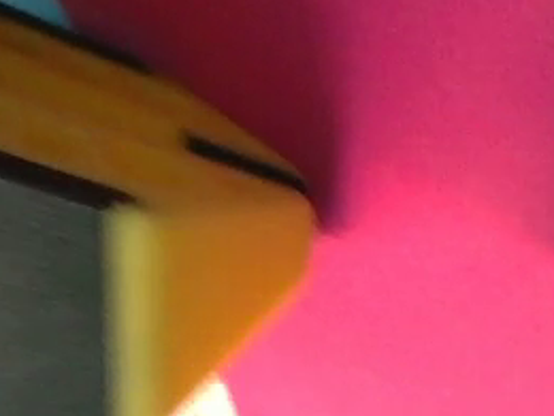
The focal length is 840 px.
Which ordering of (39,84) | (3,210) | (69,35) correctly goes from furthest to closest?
(69,35) → (39,84) → (3,210)

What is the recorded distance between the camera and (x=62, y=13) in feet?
0.529

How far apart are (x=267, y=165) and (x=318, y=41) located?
0.021m

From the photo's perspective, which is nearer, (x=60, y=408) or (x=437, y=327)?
(x=60, y=408)

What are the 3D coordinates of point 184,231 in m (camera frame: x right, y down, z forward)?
(-0.011, 0.003, 0.102)

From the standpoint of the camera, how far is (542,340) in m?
0.119

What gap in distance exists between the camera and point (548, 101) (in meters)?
0.107

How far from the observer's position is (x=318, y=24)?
12.6 cm

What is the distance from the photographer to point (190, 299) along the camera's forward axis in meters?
0.107

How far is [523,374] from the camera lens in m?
0.123

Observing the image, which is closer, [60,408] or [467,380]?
[60,408]

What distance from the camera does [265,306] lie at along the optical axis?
122 millimetres

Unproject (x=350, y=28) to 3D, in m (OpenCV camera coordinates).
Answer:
(0.011, -0.027, 0.122)

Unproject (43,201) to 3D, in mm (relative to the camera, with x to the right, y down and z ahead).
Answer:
(-25, -1, 94)

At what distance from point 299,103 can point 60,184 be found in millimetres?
48

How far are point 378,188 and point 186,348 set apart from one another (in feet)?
0.129

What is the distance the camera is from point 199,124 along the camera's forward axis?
0.439 ft

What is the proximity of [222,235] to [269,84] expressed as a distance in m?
0.036

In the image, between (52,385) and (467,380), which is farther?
(467,380)

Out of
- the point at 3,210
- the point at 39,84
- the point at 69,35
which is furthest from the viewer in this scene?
the point at 69,35

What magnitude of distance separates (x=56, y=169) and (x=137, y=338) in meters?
0.022

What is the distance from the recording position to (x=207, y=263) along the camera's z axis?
108 mm
